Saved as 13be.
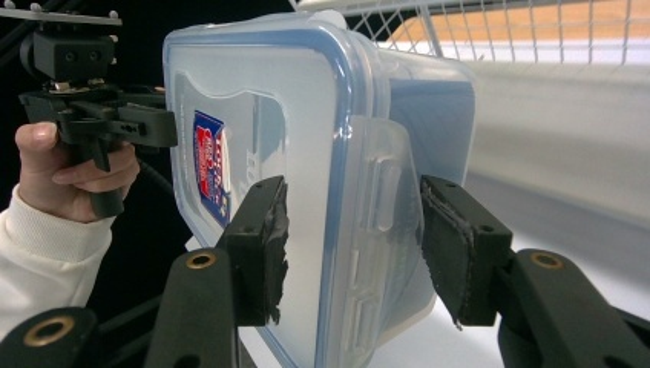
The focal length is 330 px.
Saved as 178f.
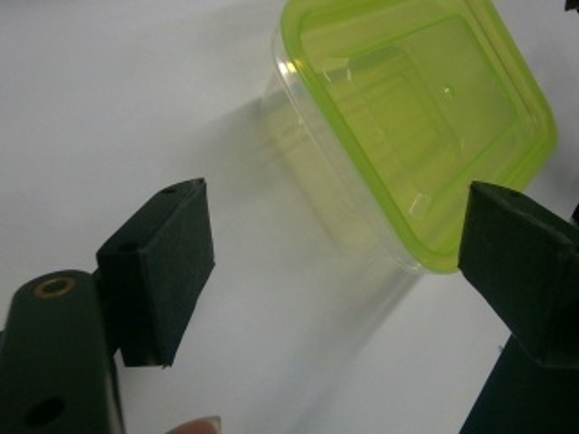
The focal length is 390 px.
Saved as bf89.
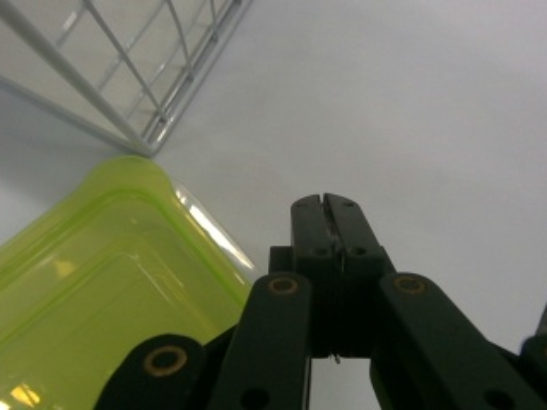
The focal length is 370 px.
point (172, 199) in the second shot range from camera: 94 mm.
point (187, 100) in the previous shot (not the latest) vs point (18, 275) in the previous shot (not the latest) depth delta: 42 mm.
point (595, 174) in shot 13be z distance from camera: 269 mm.
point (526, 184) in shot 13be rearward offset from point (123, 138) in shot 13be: 77 mm.
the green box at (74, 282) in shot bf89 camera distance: 179 mm.
